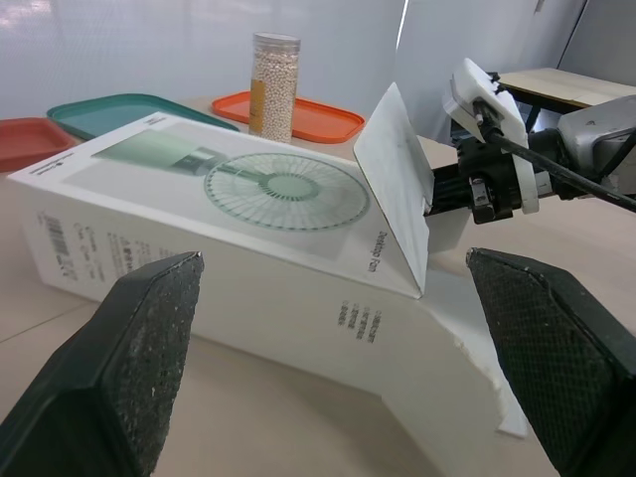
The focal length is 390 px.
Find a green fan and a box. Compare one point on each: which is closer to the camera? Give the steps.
Green fan: pixel (292, 193), depth ≈ 25.0 cm
Box: pixel (314, 280), depth ≈ 19.6 cm
Comparison: 19.6 < 25.0
Closer: box
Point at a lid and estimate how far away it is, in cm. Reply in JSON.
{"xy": [319, 123], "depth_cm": 65.1}
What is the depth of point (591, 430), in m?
0.061
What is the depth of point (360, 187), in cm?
26.7
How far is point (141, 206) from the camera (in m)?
0.213
